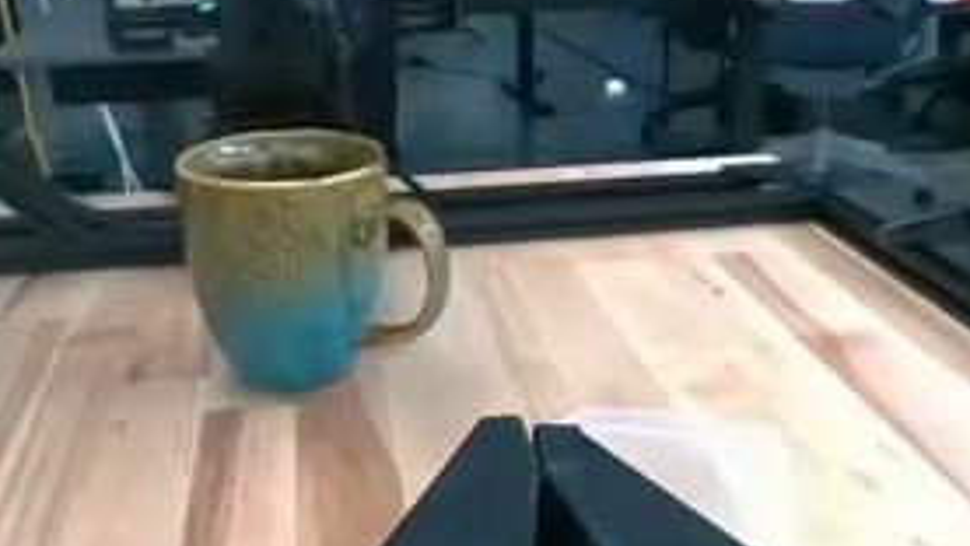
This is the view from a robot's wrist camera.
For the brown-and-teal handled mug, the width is 4.6in.
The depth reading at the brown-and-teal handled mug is 19.9in.
